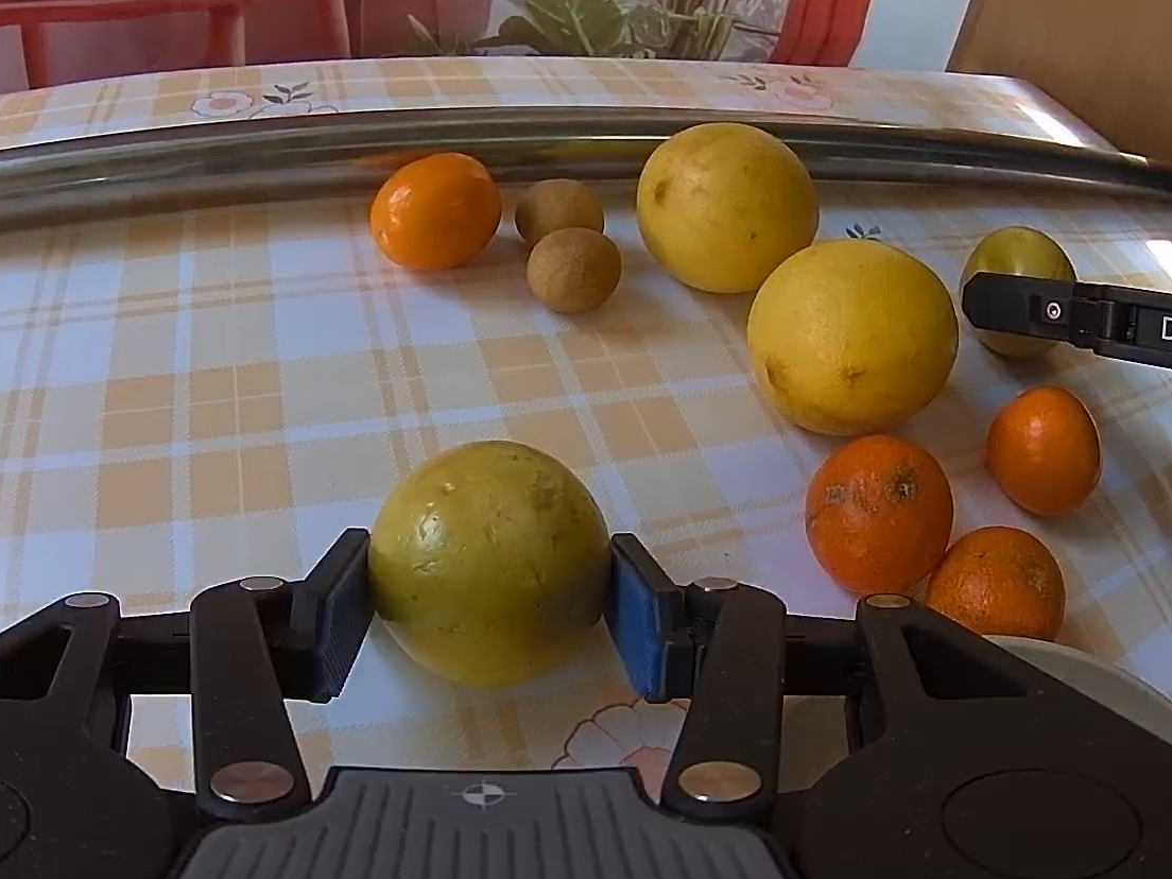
Which way, left or right, should the small orange at 437,209 be dragged across the image to reach the yellow fruit at 850,329?
Answer: right
Considering only the image's vertical axis, to reach the yellow-green round fruit at 490,540, which way does the yellow fruit at 850,329 need to move?
Answer: down
Assess: is the small orange at 437,209 narrow enough for a finger spread of 10 cm? (yes/no)
Answer: Yes
Which horizontal direction in the frame leads the yellow fruit at 850,329 to the yellow-green round fruit at 490,540?
Answer: left
The yellow-green round fruit at 490,540 is the target. Does the small orange at 437,209 need to go farther from the camera or closer to it to reach it? Answer with one word.
Answer: closer
On screen, relative to the small orange at 437,209, is the yellow-green round fruit at 490,540 up or down?
Answer: down
Considering the gripper fingers open to 2 cm, is the yellow-green round fruit at 490,540 too wide to fit between them? (yes/no)
Answer: Yes
